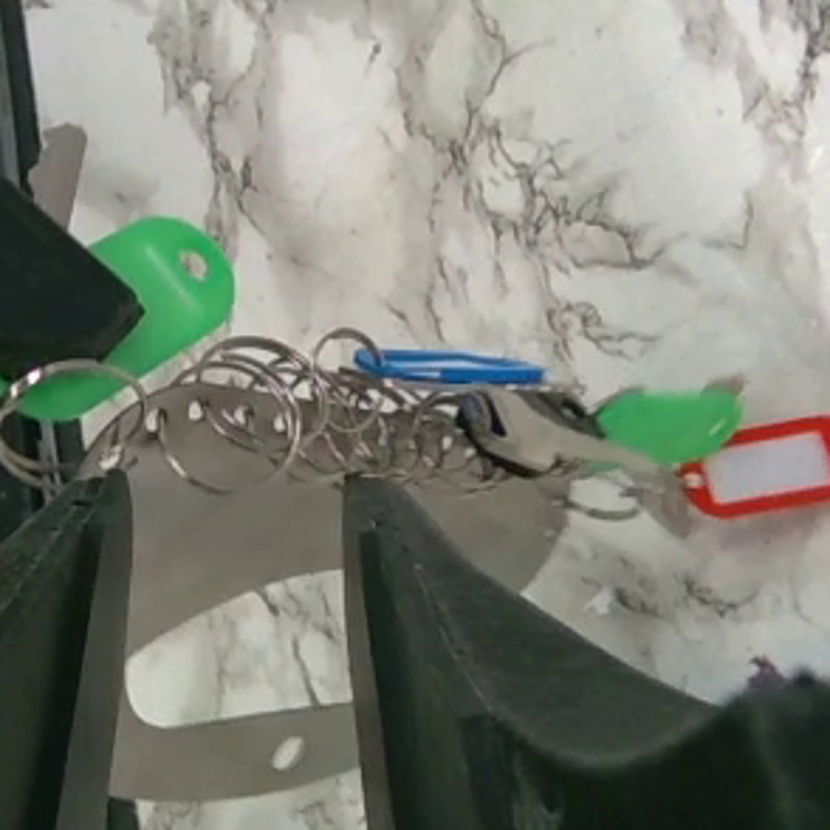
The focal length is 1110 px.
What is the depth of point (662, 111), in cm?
34.2
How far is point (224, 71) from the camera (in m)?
0.461
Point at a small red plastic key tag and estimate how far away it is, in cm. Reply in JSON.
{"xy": [811, 461], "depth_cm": 28.3}
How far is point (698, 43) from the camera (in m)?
0.341
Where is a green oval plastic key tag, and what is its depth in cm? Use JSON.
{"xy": [176, 272], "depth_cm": 17.9}
